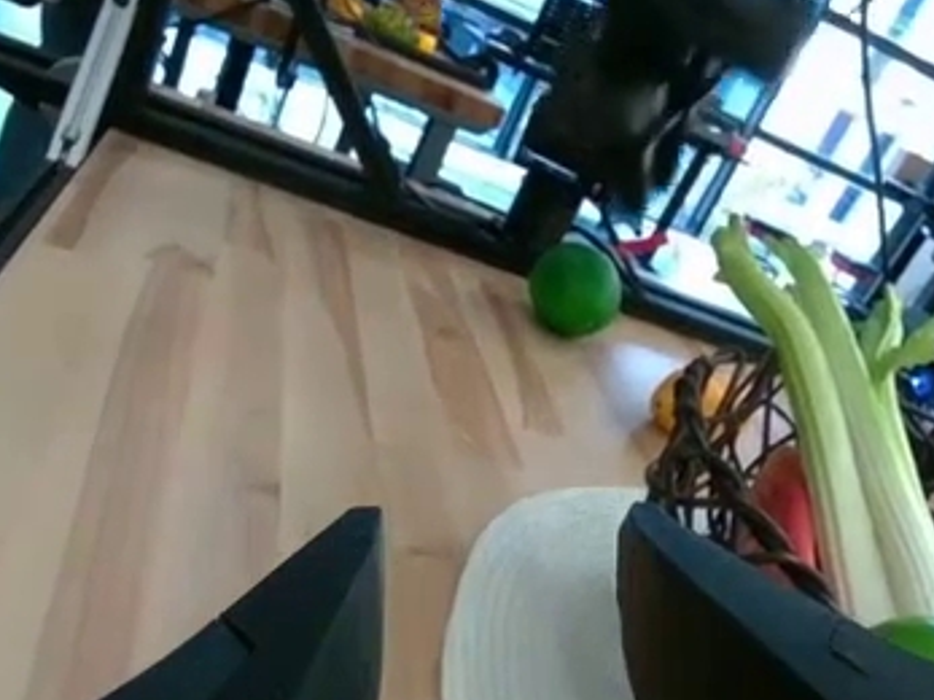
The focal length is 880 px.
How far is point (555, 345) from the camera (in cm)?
66.1
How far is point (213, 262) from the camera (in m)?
0.545
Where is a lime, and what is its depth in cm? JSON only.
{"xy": [577, 278], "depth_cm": 67.1}
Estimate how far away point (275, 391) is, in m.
0.445
